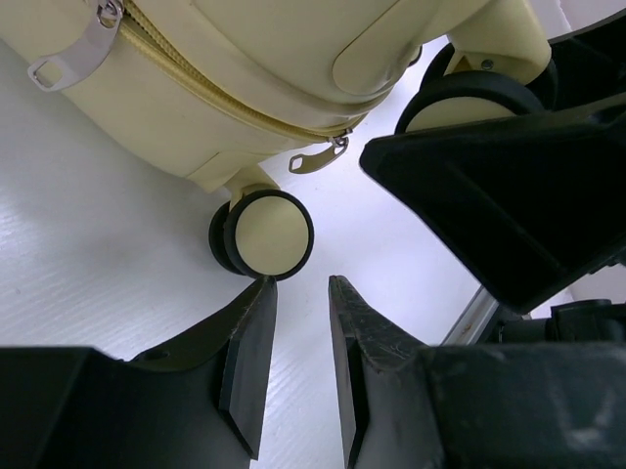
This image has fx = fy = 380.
front-most of the spot at pixel (391,108), the spot at pixel (220,90): spot at pixel (220,90)
farther from viewpoint the spot at pixel (197,346) vs the spot at pixel (365,288): spot at pixel (365,288)
camera range to the spot at pixel (243,31) (mm): 124
the spot at pixel (95,129) depth (mm): 217
camera-to-spot at pixel (133,177) distance (mm): 227
